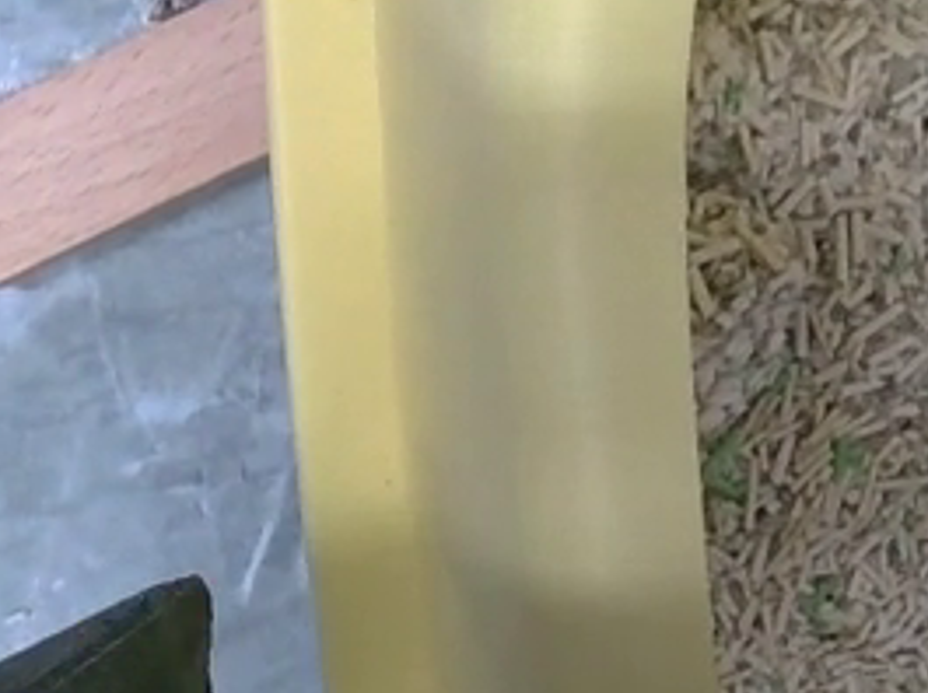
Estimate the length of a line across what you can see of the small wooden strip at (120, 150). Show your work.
Real size: about 2.7 cm
Edges: (78, 63), (151, 215)
Size in pixels = sqrt((151 - 78)^2 + (215 - 63)^2) = 169 px
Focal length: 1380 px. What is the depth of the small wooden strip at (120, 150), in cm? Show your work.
Depth = focal length * real size / size in pixels = 1380 * 2.7 / 169 = 22.0 cm
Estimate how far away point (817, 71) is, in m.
0.22
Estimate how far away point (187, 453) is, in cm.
23.8
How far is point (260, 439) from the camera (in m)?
0.24
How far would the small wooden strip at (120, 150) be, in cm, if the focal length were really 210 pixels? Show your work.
Depth = focal length * real size / size in pixels = 210 * 2.7 / 169 = 3.4 cm
